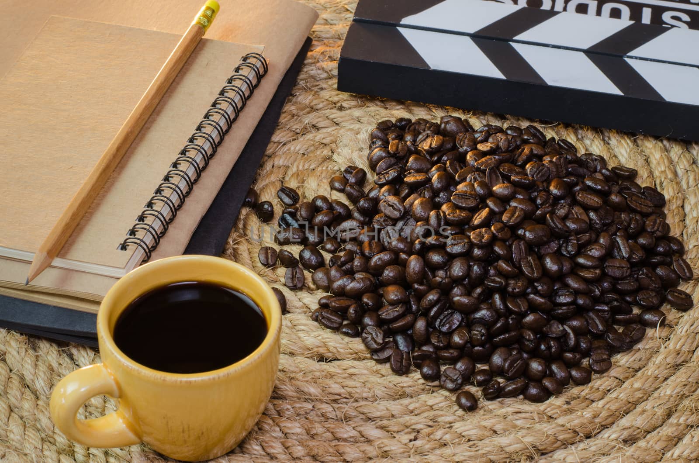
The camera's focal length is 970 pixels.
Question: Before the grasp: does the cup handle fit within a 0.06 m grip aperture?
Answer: Yes

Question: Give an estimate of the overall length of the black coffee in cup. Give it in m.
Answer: 0.056 m

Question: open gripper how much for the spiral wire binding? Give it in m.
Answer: 0.015 m

